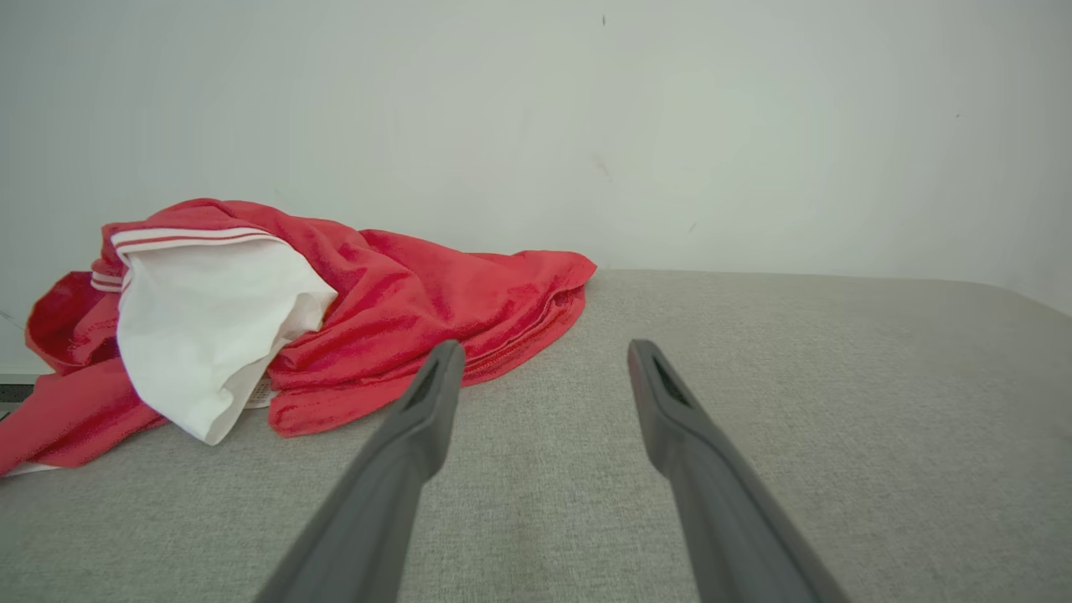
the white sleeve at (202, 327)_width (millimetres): 102
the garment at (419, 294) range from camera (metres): 0.27
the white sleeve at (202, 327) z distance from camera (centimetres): 23
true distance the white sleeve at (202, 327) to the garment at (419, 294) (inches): 5
